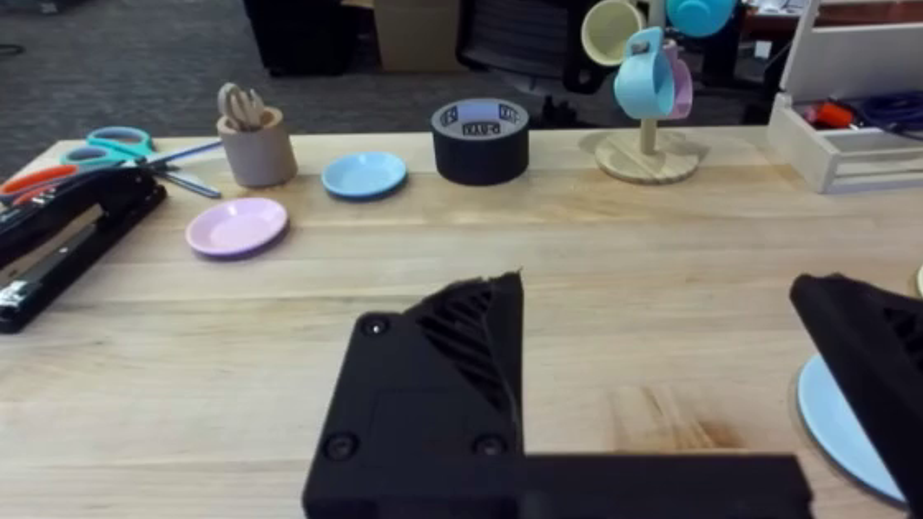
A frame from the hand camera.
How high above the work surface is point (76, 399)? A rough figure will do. 0 centimeters.
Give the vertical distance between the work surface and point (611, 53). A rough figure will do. 11 centimeters.
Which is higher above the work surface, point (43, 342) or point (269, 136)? Point (269, 136).
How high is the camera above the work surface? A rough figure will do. 30 centimeters.
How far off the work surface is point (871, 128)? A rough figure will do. 4 centimeters.
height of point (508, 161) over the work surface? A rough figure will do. 2 centimeters.
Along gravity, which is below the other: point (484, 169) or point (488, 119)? Point (484, 169).
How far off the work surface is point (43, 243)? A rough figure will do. 4 centimeters.
